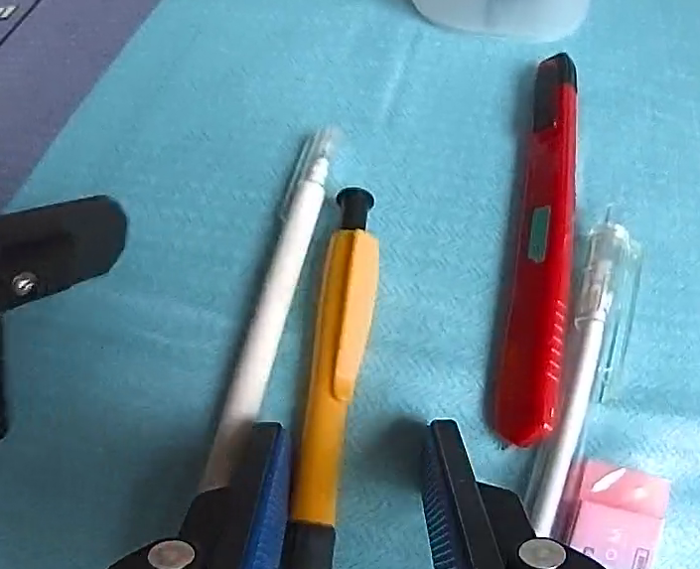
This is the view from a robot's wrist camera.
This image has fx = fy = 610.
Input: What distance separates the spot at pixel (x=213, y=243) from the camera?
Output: 6.1 in
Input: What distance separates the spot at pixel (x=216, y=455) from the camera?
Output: 4.9 in
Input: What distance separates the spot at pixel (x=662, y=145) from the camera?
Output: 6.6 in
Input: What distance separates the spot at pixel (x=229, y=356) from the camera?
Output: 5.5 in
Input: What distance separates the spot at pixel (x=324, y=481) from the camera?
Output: 4.7 in
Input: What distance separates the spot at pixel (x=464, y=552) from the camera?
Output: 3.1 in
